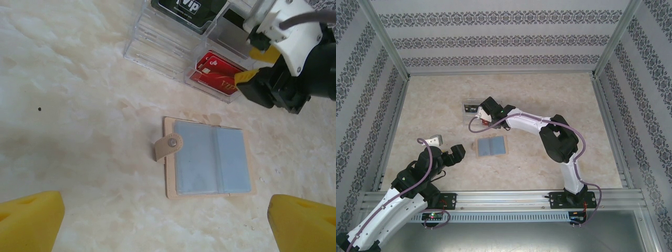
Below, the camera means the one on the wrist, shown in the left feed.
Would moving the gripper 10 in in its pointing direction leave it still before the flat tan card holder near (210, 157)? No
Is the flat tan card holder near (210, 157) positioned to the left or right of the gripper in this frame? right
